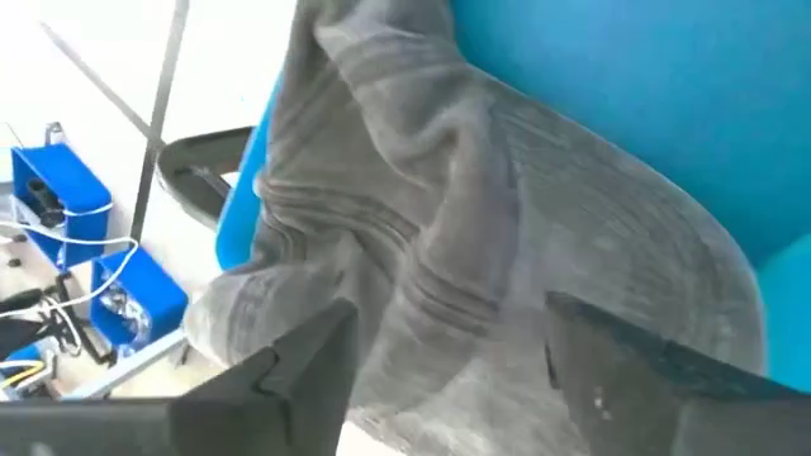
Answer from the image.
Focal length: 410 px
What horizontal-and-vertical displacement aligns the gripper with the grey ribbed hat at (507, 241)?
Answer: Approximately 2.0 cm right and 1.0 cm up.
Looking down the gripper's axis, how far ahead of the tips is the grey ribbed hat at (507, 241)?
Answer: About 2.2 cm, forward only.
